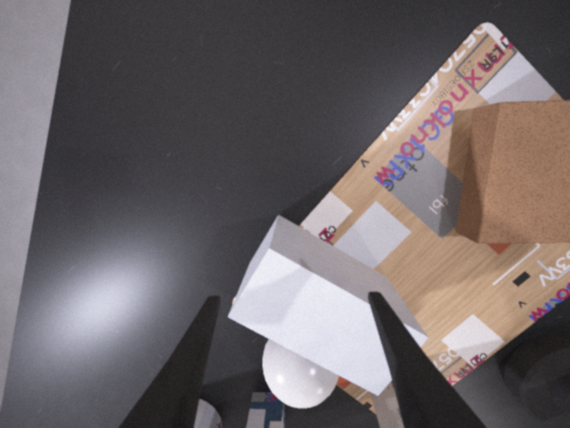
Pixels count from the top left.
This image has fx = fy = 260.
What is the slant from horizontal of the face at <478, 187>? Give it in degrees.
about 90 degrees
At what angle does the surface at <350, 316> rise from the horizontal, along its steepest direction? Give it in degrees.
about 0 degrees
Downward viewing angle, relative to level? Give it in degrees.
about 76 degrees
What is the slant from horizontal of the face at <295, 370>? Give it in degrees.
about 34 degrees
